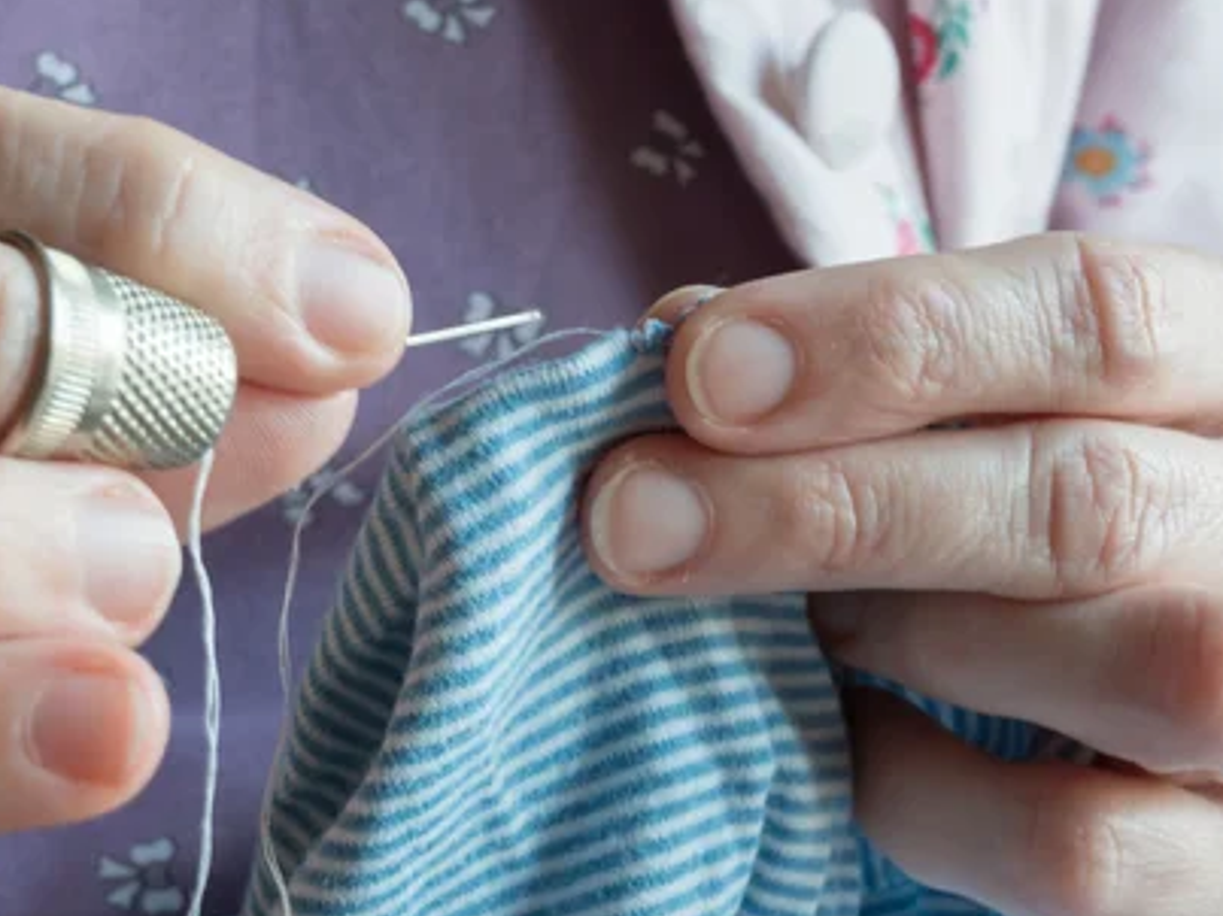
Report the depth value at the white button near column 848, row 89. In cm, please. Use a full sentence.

The white button near column 848, row 89 is at a depth of 21.7 cm.

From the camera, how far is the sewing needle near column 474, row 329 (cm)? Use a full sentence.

The distance between the lens and the sewing needle near column 474, row 329 is 17.0 cm.

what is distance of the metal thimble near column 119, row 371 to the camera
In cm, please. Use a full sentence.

Relative to the camera, the metal thimble near column 119, row 371 sits at a depth of 14.0 cm.

